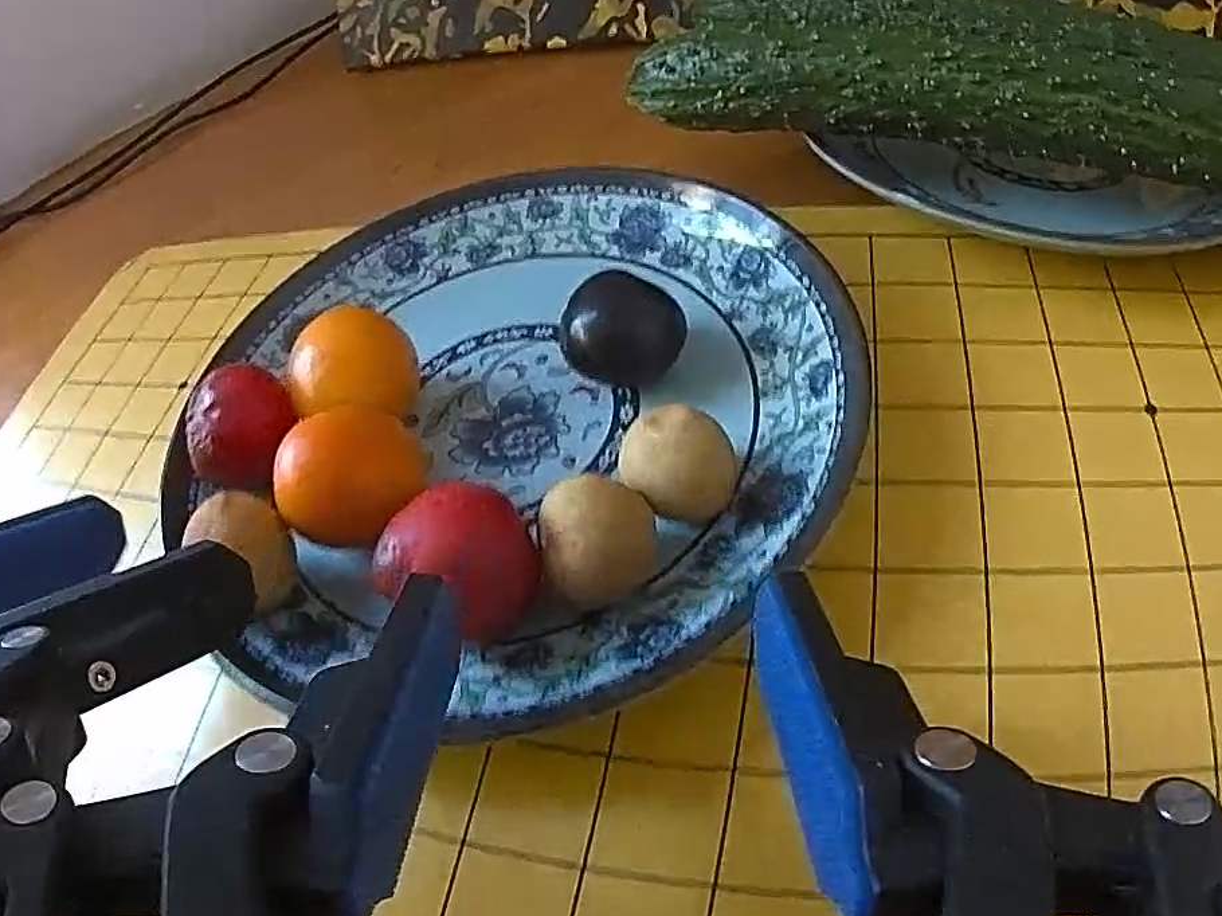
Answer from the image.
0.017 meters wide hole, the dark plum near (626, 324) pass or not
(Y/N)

N.

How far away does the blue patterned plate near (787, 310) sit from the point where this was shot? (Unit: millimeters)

About 199 millimeters.

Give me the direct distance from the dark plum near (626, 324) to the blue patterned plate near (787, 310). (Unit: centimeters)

About 4.2 centimeters.

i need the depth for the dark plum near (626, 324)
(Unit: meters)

About 0.188 meters.

